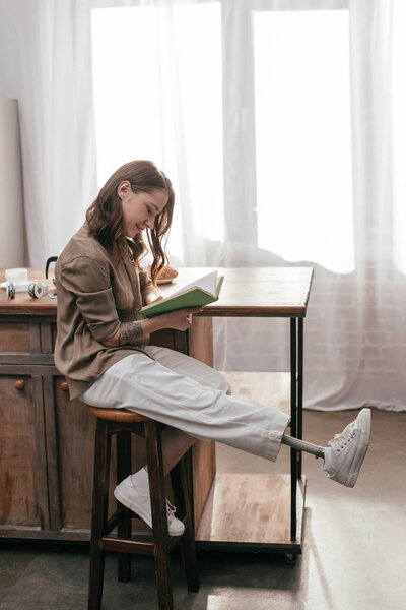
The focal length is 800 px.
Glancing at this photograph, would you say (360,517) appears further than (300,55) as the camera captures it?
No

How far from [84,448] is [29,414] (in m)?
0.24

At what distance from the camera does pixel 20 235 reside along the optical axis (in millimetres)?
5004

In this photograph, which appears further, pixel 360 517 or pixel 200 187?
pixel 200 187

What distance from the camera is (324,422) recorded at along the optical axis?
454 cm

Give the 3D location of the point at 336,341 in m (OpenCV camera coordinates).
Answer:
(0.80, 0.22, 4.79)

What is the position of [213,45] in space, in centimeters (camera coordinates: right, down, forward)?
(6, -150, 462)

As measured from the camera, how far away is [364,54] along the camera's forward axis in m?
4.50

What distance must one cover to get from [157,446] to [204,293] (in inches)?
20.1

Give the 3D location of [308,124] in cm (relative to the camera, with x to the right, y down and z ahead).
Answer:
(61, -104, 462)

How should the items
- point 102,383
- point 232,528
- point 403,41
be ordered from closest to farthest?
point 102,383
point 232,528
point 403,41

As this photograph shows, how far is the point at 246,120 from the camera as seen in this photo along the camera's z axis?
468 centimetres

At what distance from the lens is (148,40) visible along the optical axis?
4660 millimetres

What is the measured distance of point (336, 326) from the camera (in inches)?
187

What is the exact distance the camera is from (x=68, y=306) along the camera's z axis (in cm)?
255

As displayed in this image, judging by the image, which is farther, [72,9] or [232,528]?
[72,9]

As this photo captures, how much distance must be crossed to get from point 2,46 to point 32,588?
3.32 metres

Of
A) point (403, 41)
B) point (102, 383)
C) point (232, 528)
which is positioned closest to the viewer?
point (102, 383)

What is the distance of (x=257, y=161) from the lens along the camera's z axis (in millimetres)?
4711

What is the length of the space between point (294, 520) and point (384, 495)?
76 cm

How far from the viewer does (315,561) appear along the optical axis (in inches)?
119

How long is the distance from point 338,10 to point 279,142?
31.1 inches

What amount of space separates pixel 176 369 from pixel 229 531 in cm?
75
